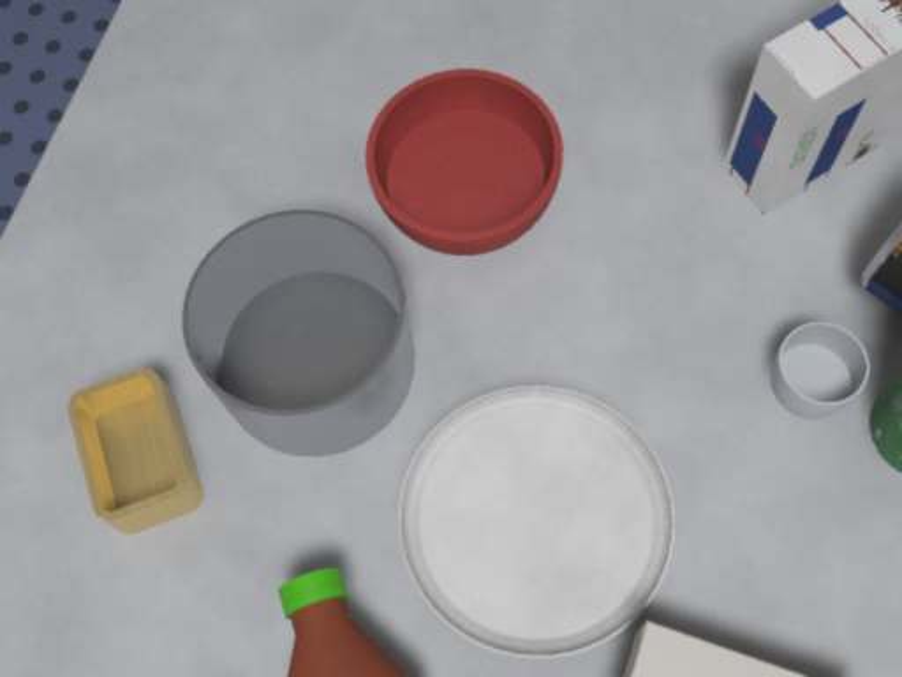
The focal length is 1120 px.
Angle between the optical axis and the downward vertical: 22 deg
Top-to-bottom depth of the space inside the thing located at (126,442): 27 millimeters
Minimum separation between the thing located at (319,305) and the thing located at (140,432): 23 millimeters
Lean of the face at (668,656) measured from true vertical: 90 deg
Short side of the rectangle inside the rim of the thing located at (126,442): 38 millimeters
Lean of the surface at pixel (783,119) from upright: 0 deg
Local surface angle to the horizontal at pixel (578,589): 0 deg
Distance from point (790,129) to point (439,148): 194 millimeters
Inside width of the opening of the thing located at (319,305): 100 millimeters
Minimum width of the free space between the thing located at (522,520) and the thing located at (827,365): 70 millimeters
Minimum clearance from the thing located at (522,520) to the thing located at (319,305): 22 millimeters
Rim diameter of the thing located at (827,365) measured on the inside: 40 millimeters
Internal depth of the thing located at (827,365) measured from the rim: 24 millimeters
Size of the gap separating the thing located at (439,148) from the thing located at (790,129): 89 millimeters
